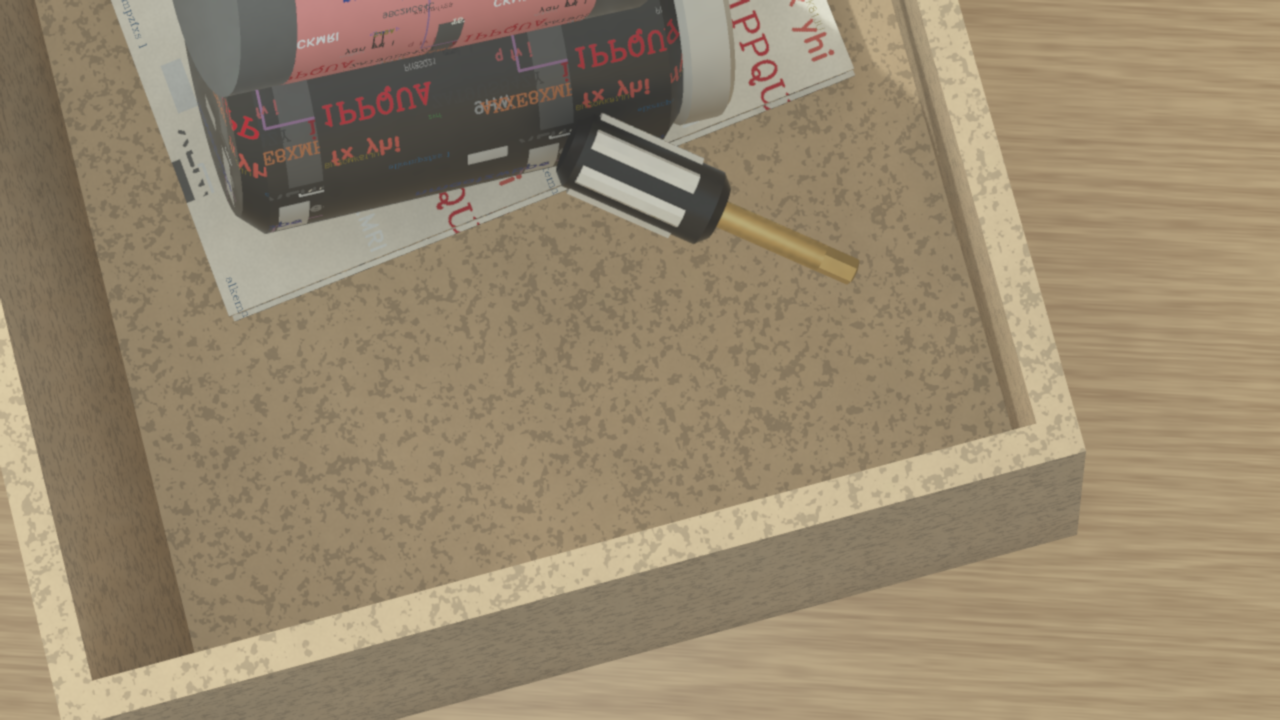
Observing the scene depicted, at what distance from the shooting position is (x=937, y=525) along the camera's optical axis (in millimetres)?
1138

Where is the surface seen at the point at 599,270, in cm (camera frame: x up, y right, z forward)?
(2.6, -1.2, 126.1)

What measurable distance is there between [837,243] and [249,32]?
229mm

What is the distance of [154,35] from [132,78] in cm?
1.6

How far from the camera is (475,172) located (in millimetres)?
1197

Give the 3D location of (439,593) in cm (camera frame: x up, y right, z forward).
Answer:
(-5.7, -4.9, 108.1)

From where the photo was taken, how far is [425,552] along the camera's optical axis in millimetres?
1252

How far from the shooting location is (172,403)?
1265 mm

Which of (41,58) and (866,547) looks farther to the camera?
(41,58)

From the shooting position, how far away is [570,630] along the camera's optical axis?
115.3 centimetres

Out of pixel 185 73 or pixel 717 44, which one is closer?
pixel 717 44

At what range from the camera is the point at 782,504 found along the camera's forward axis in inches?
42.40

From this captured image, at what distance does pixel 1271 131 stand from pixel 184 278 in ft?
1.03

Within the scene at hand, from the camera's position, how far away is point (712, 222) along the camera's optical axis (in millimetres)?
1182

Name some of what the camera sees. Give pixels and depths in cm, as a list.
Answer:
- screwdriver (675, 193): 117.8 cm

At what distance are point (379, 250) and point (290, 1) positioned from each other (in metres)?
0.17

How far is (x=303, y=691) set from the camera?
113.3cm
